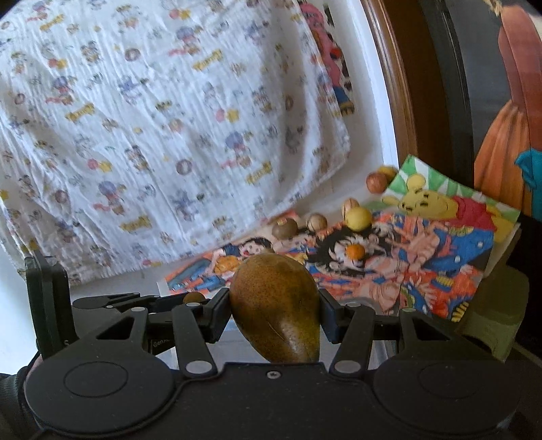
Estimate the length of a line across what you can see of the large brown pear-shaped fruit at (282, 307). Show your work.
True size ≈ 4.4 cm
Edge pixels: (231, 309), (318, 307)
Size in pixels = √((318 - 231)² + (309 - 307)²) = 87 px
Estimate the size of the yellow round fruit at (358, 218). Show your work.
True size ≈ 5.7 cm
Edge pixels: (358, 206), (358, 231)
Size in pixels = 231 - 206 = 25 px
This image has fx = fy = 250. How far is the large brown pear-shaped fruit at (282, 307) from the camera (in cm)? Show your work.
Distance = focal length × true size / size in pixels = 250 × 4.4 / 87 = 12.6 cm
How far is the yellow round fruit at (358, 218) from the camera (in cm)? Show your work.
Distance = focal length × true size / size in pixels = 250 × 5.7 / 25 = 57.0 cm
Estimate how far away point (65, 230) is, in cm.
45.2
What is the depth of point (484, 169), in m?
0.599
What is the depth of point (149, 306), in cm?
24.5
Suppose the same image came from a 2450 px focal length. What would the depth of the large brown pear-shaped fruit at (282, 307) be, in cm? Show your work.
Distance = focal length × true size / size in pixels = 2450 × 4.4 / 87 = 123.9 cm
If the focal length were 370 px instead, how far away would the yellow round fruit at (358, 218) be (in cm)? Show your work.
Distance = focal length × true size / size in pixels = 370 × 5.7 / 25 = 84.4 cm
